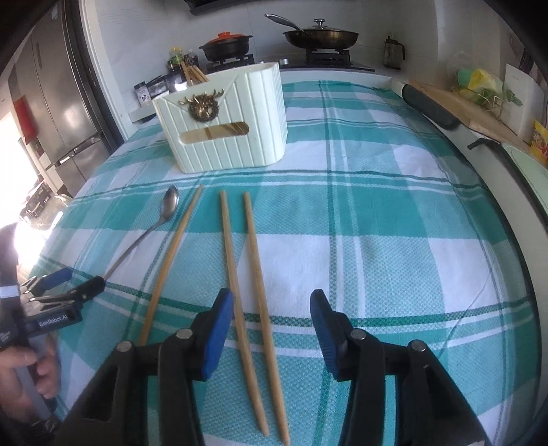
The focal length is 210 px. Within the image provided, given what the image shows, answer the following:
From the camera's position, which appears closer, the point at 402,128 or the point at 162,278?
the point at 162,278

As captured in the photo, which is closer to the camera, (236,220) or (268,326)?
(268,326)

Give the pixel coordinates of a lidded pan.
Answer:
(320, 36)

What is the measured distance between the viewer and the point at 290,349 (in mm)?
129

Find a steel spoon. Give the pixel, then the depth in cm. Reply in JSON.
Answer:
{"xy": [164, 213], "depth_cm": 22.7}

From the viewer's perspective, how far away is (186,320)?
15.1cm

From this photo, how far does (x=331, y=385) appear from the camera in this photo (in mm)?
108

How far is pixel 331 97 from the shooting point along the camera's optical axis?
437 mm

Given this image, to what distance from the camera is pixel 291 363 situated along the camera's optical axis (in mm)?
122

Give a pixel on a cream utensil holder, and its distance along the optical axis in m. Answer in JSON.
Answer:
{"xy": [233, 127], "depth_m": 0.224}

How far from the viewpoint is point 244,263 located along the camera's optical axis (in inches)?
6.99

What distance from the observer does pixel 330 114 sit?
1.157 ft

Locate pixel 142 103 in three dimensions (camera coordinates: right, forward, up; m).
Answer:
(-0.563, 0.661, 0.588)

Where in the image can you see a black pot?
(226, 46)

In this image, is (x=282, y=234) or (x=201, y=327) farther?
(x=282, y=234)

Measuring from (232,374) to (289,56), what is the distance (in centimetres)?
129.3

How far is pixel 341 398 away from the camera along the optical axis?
0.10 meters

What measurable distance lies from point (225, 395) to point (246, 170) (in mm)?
248

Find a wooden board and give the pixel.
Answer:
(456, 100)

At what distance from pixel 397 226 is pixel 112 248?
1.081ft

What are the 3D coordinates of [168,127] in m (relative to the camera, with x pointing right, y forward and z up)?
(-0.132, 0.223, 0.143)

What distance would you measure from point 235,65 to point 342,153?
811mm
